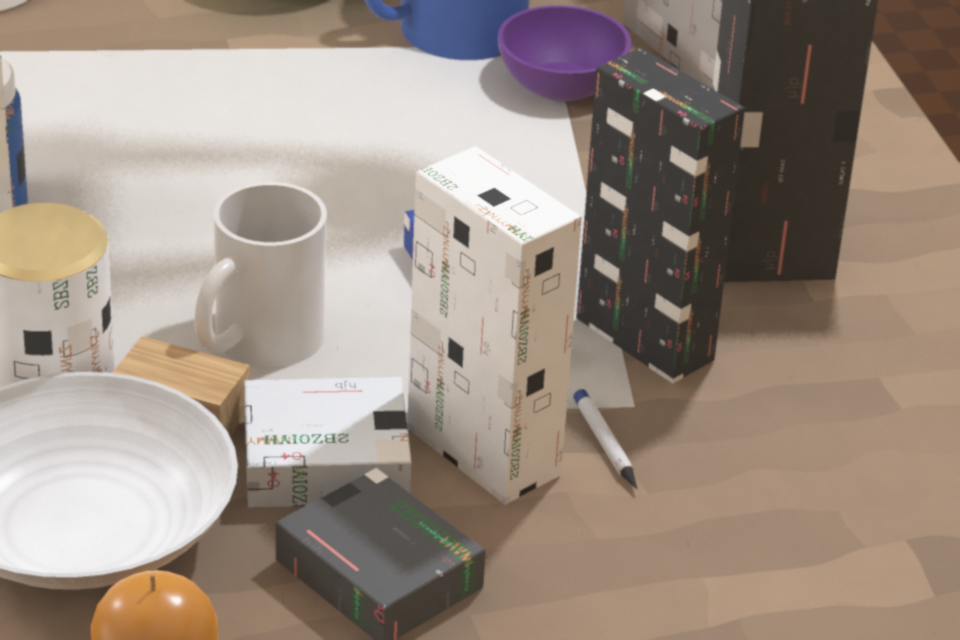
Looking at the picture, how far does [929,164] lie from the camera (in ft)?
5.843

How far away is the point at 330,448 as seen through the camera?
1464 millimetres

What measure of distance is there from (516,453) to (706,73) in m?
0.468

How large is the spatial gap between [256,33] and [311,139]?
14.5cm

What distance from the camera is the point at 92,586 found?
137.3 cm

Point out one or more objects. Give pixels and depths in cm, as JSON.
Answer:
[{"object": "box", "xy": [379, 555], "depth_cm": 139.8}]

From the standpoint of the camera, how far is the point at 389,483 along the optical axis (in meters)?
1.445

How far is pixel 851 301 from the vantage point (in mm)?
1650

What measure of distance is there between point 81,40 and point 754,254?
1.715 feet

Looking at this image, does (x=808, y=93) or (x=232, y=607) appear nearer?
(x=232, y=607)

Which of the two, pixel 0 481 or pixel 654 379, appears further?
pixel 654 379

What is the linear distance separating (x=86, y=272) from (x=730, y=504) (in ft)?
1.251

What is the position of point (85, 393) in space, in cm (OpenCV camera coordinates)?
(-22.2, 4.1, 149.0)

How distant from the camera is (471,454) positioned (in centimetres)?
148.4

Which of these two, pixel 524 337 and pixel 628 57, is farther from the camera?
pixel 628 57

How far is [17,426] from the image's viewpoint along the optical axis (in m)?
1.479

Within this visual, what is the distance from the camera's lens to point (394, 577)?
4.541 feet

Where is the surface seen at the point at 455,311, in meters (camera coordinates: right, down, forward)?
(-0.013, -0.005, 1.443)
